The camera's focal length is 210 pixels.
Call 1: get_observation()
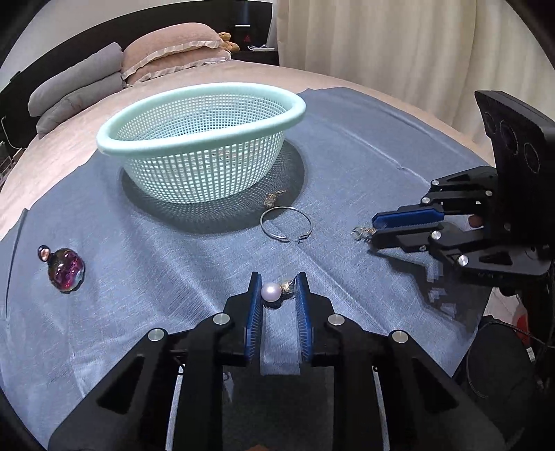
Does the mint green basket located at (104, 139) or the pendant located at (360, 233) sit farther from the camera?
It would be the pendant.
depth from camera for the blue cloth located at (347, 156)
252 millimetres, roughly.
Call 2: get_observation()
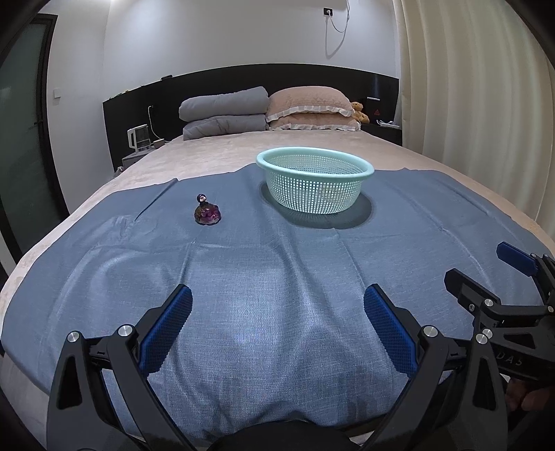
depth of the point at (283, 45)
Roughly 1371 millimetres from the viewpoint.
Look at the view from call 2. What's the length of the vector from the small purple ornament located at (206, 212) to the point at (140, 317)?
That's roughly 197 millimetres.
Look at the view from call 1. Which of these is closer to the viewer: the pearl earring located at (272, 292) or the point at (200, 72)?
The pearl earring located at (272, 292) is nearer the lens.
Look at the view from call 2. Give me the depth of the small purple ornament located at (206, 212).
It's 331 millimetres away.
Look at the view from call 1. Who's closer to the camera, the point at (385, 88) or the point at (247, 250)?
The point at (247, 250).
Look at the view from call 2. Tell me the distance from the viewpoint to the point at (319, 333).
Maybe 170 millimetres.
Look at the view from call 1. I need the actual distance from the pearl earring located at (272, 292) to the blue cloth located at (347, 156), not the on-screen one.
The distance is about 206 millimetres.
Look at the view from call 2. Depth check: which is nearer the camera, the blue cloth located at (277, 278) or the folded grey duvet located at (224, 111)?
The blue cloth is closer to the camera.
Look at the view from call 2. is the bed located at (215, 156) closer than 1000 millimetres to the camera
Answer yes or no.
Yes.
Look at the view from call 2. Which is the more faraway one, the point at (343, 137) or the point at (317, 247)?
The farther one is the point at (343, 137).
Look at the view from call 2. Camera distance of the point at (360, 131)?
The point at (360, 131) sits about 1339 millimetres away.
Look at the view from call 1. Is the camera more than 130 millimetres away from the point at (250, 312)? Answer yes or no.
No.
